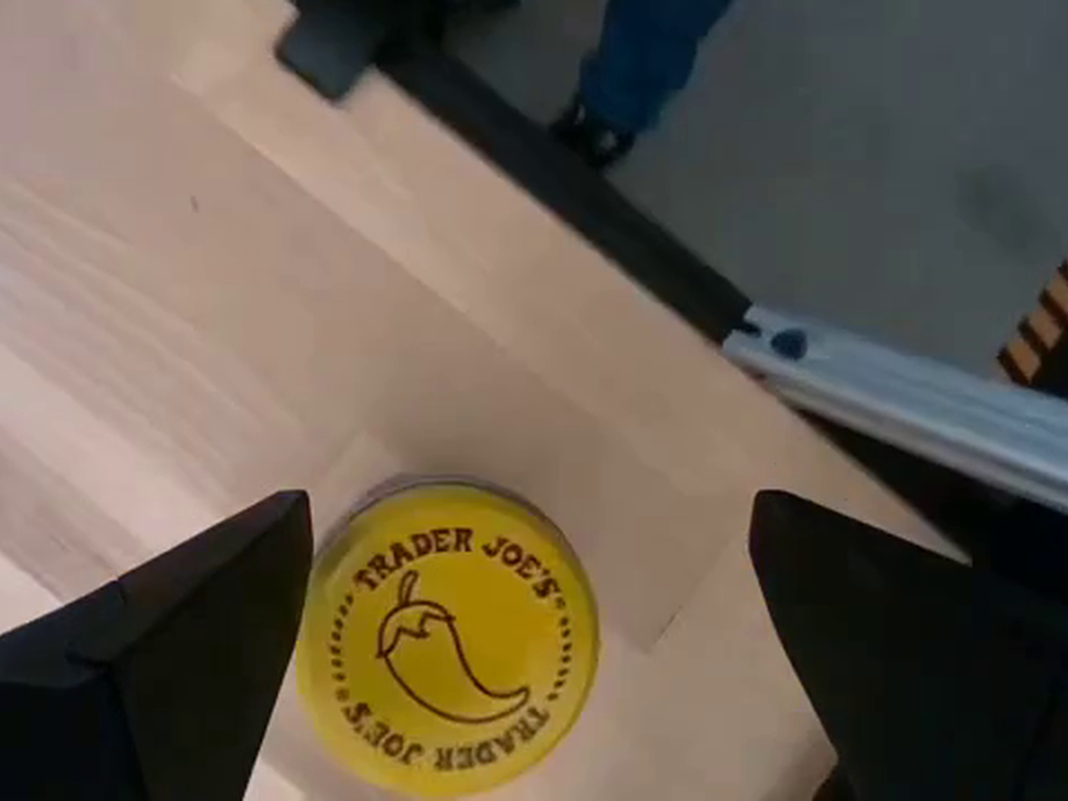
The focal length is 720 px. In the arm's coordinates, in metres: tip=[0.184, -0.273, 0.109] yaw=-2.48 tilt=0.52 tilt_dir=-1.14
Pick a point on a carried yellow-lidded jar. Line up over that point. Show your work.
Carried yellow-lidded jar: pixel (448, 641)
Going straight down, the gripper lands at: (523, 533)
Offset right in the picture ≈ -0.011 m
Offset up in the picture ≈ -0.016 m
Picture right, in the arm's axes = (cos(yaw), sin(yaw)) = (cos(-2.48), sin(-2.48)) = (-0.789, -0.614)
Picture up, in the arm's axes = (-sin(yaw), cos(yaw)) = (0.614, -0.789)
Move = offset right × picture right + offset up × picture up = -0.011 × (-0.789, -0.614) + (-0.016) × (0.614, -0.789) = (-0.001, 0.019) m
Target = tip + move = (0.184, -0.273) + (-0.001, 0.019) = (0.183, -0.254) m
Length of the move = √((-0.001)² + 0.019²) = 0.019 m
Lined up to begin with (within 0.02 m)? 0.019 < 0.02, so yes
